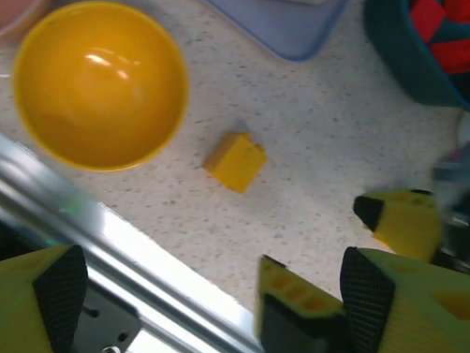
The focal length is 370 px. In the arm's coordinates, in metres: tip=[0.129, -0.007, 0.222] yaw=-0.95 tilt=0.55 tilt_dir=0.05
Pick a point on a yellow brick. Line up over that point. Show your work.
Yellow brick: pixel (237, 161)
Going straight down, the gripper lands at: (132, 170)
Error right in the image ≈ 0.078 m
Error up in the image ≈ 0.008 m
Image right, in the arm's axes = (cos(yaw), sin(yaw)) = (cos(-0.95), sin(-0.95)) = (0.582, -0.813)
Image up, in the arm's axes = (-sin(yaw), cos(yaw)) = (0.813, 0.582)
Move = error right * image right + error up * image up = 0.078 * (0.582, -0.813) + 0.008 * (0.813, 0.582) = (0.052, -0.059) m
Target = tip + move = (0.129, -0.007) + (0.052, -0.059) = (0.181, -0.066) m
Distance to move = sqrt(0.052^2 + (-0.059)^2) = 0.079 m
Lined up to begin with (within 0.02 m)? 0.079 >= 0.02, so no
